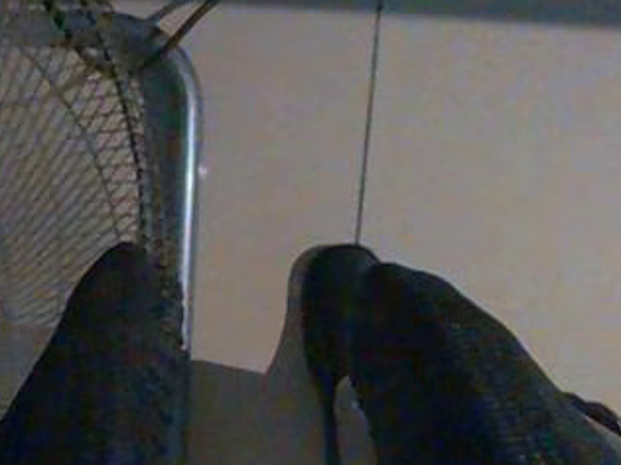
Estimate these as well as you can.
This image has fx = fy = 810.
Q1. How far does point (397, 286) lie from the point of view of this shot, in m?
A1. 0.093

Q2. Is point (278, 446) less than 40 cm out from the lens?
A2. Nope.

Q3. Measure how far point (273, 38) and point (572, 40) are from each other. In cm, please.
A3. 22.5

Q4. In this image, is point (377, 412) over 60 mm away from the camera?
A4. Yep.

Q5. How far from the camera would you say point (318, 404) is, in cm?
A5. 63.4

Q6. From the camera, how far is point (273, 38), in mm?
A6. 620

